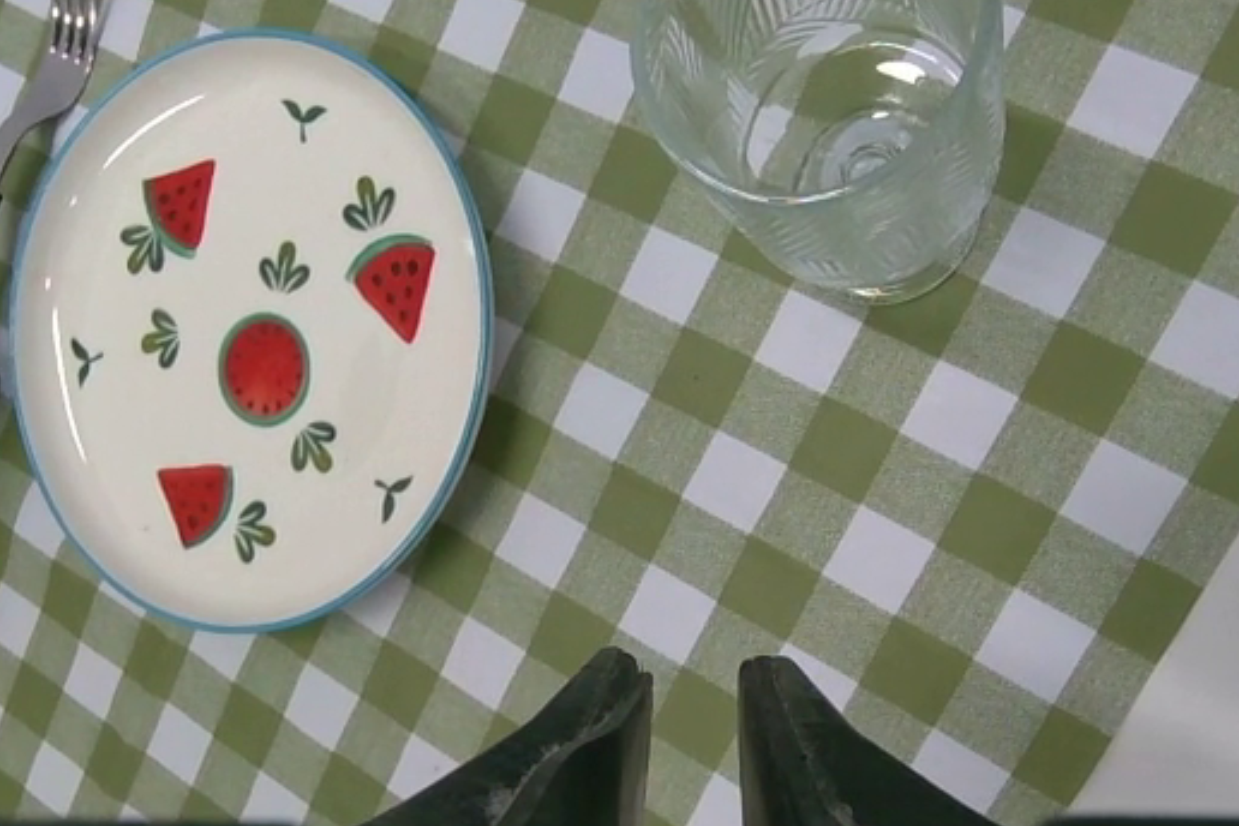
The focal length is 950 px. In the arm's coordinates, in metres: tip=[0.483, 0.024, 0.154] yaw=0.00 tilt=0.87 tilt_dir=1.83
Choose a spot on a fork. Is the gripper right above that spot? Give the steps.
Fork: pixel (75, 20)
Spot straight below the gripper: (834, 598)
Gap right in the image ≈ -0.297 m
Gap up in the image ≈ 0.217 m
Image right, in the arm's axes = (cos(yaw), sin(yaw)) = (cos(0.00), sin(0.00)) = (1.000, 0.000)
Image up, in the arm's axes = (-sin(yaw), cos(yaw)) = (0.000, 1.000)
Move = gap right * image right + gap up * image up = -0.297 * (1.000, 0.000) + 0.217 * (0.000, 1.000) = (-0.297, 0.217) m
Target = tip + move = (0.483, 0.024) + (-0.297, 0.217) = (0.186, 0.241) m
Distance to move = sqrt((-0.297)^2 + 0.217^2) = 0.368 m
Lined up (within 0.02 m)? 0.368 >= 0.02, so no
